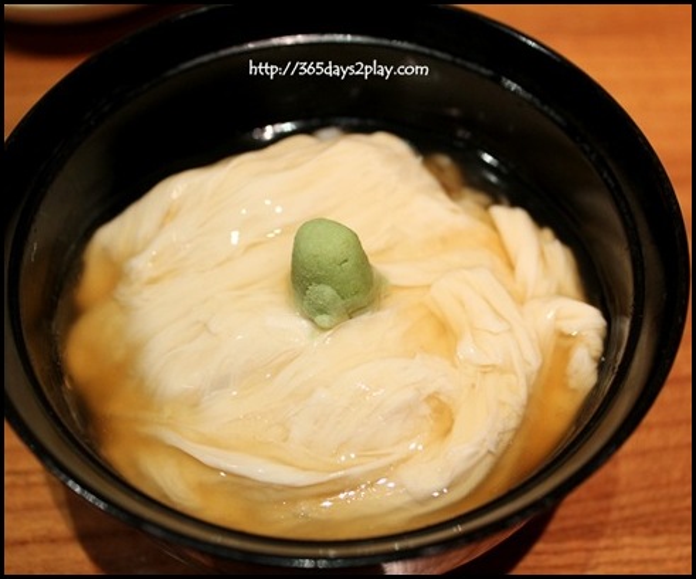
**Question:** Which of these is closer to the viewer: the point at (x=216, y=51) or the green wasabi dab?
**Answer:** the green wasabi dab

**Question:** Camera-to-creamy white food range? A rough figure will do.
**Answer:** approximately 238 millimetres

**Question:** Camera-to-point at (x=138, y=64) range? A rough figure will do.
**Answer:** approximately 265 millimetres

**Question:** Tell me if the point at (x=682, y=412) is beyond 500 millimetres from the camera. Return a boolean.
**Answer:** false

